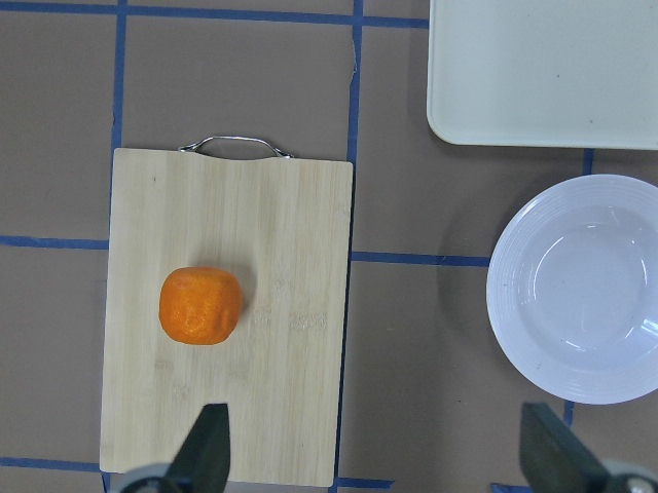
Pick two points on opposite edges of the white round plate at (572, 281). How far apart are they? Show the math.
Real size ≈ 21.5 cm
Opposite edges: (572, 179), (572, 400)
Apparent size = 400 - 179 = 221 px
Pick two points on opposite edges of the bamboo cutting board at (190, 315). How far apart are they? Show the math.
Real size ≈ 24.3 cm
Opposite edges: (106, 310), (342, 324)
Apparent size = √((342 - 106)² + (324 - 310)²) = 236 px
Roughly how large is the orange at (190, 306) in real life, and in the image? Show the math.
Real size ≈ 7.3 cm
Opposite edges: (159, 306), (242, 306)
Apparent size = 242 - 159 = 83 px
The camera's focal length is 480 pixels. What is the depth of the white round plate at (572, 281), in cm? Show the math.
Distance from the camera = focal length · real size / apparent size = 480 · 21.5 / 221 = 46.7 cm
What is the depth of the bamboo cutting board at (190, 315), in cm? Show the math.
Distance from the camera = focal length · real size / apparent size = 480 · 24.3 / 236 = 49.4 cm
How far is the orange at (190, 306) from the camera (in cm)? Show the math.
Distance from the camera = focal length · real size / apparent size = 480 · 7.3 / 83 = 42.2 cm
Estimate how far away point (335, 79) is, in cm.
48.6
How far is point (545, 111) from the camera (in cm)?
48.2
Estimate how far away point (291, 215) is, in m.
0.49
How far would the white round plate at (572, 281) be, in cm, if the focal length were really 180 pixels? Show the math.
Distance from the camera = focal length · real size / apparent size = 180 · 21.5 / 221 = 17.5 cm
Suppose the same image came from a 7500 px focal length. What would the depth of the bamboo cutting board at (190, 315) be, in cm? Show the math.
Distance from the camera = focal length · real size / apparent size = 7500 · 24.3 / 236 = 772.2 cm
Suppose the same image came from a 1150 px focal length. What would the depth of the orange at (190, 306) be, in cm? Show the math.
Distance from the camera = focal length · real size / apparent size = 1150 · 7.3 / 83 = 101.1 cm
